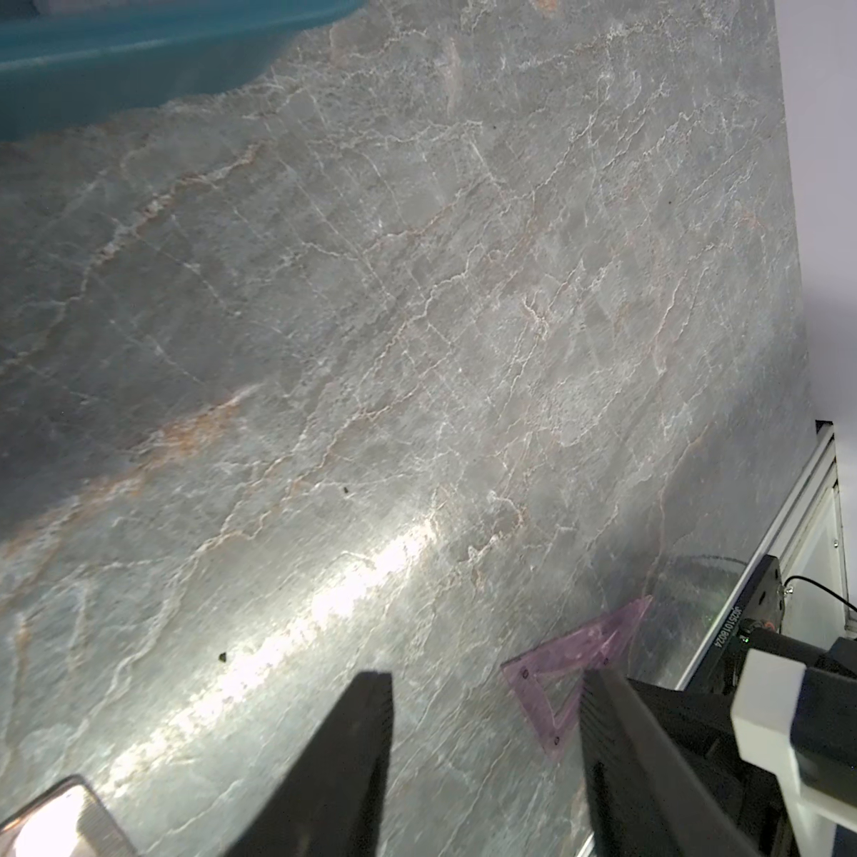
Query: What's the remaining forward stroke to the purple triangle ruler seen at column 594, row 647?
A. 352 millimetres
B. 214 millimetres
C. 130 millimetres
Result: C
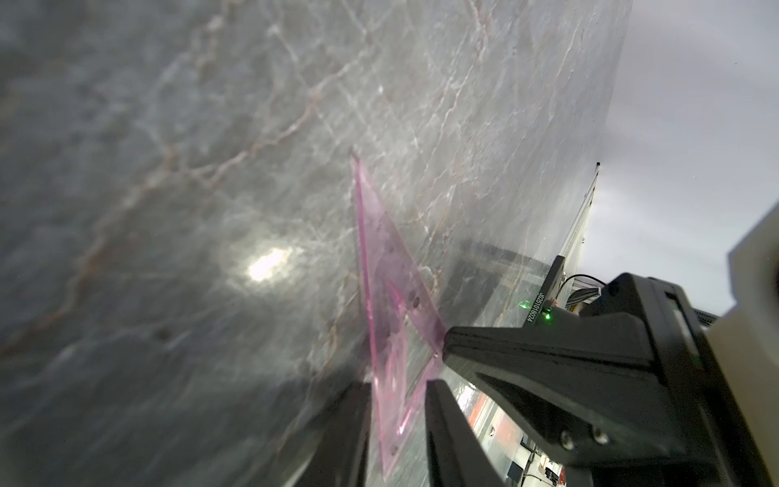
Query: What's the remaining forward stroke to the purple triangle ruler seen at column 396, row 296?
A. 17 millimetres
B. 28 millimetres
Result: A
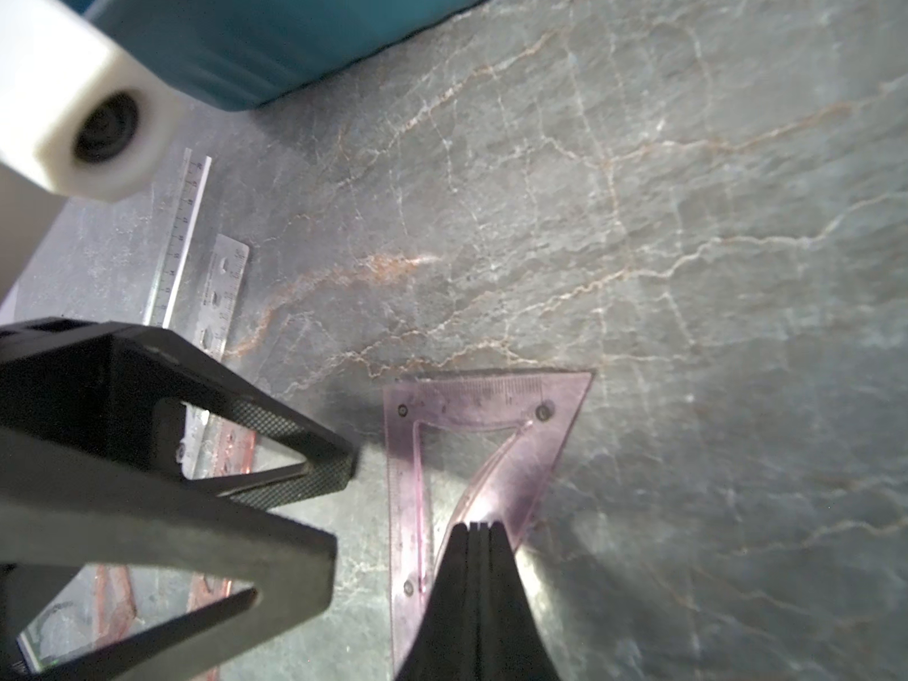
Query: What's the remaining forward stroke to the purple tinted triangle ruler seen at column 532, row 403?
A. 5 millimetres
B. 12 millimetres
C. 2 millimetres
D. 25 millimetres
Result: D
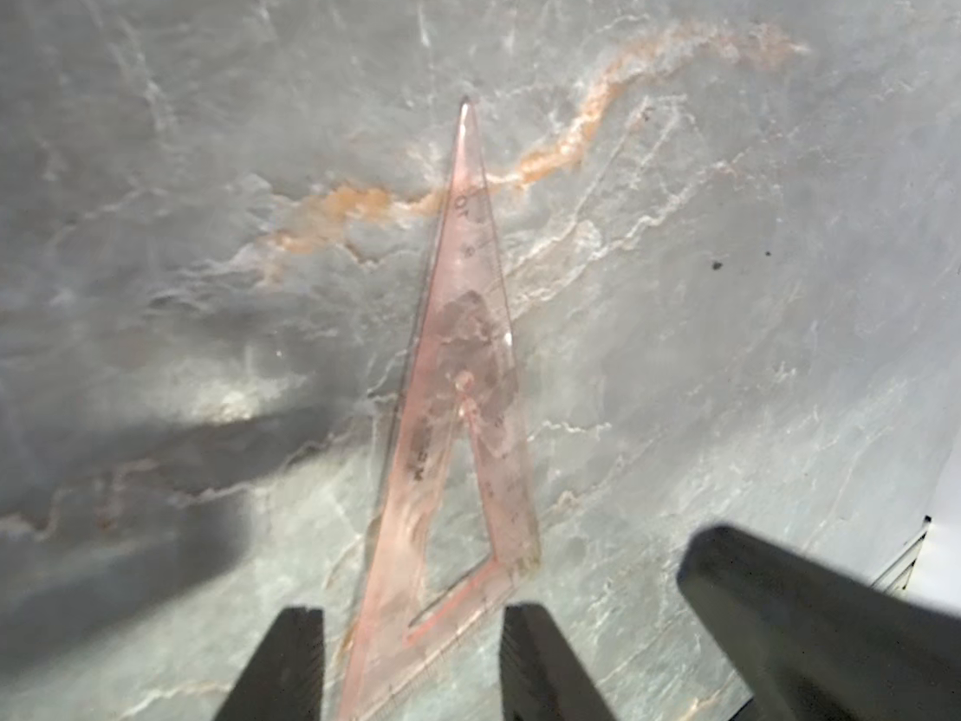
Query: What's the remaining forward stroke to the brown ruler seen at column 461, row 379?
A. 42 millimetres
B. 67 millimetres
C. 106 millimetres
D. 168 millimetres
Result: A
